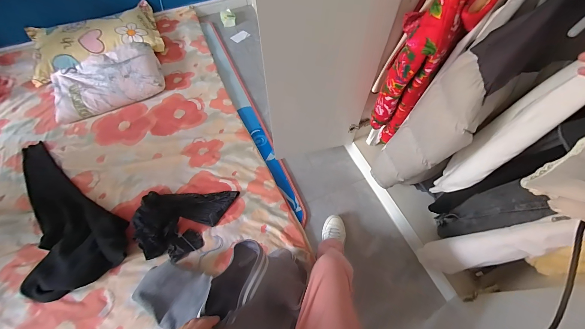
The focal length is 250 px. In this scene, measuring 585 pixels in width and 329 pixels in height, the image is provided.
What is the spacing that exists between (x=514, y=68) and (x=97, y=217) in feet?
5.219

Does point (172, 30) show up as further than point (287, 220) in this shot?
Yes

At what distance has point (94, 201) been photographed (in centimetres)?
124.0

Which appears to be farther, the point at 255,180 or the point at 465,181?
the point at 255,180

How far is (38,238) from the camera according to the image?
1.158m

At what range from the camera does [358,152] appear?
128.9cm

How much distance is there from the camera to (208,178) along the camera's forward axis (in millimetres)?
1243

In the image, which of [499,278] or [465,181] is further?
[499,278]

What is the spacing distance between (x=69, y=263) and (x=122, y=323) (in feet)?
1.066

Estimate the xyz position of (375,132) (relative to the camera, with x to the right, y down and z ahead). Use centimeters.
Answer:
(39.3, -15.3, 118.0)

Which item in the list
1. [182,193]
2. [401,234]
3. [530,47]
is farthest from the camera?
[182,193]

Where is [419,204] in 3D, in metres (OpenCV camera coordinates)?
(0.563, 0.177, 1.109)

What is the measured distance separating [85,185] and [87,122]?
17.11 inches

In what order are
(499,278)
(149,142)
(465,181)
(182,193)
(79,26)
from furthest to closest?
1. (79,26)
2. (149,142)
3. (182,193)
4. (499,278)
5. (465,181)

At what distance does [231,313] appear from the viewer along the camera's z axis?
1.753 ft

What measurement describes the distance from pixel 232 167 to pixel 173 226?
38.0cm

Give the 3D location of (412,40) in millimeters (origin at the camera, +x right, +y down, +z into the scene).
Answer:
(331, -340, 688)

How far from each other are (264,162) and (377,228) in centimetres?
64.7

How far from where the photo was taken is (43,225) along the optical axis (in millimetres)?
1183

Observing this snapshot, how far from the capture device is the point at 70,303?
1.016 m

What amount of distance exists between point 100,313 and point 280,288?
81.2 centimetres

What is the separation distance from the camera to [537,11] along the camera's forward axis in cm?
51.7

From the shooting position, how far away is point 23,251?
1104mm
